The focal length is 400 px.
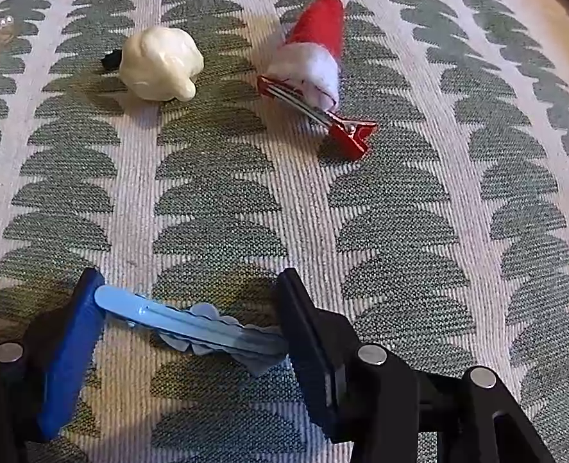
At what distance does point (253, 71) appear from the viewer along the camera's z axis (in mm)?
162

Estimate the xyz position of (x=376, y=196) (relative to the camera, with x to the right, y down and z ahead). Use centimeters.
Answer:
(3.3, -1.2, 14.0)

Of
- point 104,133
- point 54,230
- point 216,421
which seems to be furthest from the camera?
point 104,133

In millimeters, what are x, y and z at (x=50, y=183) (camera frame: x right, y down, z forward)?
(-95, -18, 142)

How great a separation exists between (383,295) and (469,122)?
83 millimetres

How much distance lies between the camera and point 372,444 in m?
0.060

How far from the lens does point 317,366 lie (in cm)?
8.3

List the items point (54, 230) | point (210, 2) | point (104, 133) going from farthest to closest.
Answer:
1. point (210, 2)
2. point (104, 133)
3. point (54, 230)

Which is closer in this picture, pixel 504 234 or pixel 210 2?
pixel 504 234

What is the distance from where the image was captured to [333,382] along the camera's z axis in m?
0.077

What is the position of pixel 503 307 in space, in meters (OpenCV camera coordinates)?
(0.083, 0.030, 0.131)

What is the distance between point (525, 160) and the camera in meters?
0.151

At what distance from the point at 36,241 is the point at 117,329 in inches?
1.93

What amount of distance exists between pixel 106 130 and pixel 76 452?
13.0cm

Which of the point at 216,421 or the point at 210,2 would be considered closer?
the point at 216,421

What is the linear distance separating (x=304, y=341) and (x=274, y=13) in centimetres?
16.0

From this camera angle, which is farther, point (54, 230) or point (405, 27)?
point (405, 27)

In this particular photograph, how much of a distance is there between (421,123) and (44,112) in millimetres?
169

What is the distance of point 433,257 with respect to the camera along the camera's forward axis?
5.32 inches

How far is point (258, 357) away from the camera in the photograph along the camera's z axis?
0.115m

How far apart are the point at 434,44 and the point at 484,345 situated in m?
0.136

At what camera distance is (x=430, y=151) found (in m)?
0.146

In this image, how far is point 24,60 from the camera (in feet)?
0.558
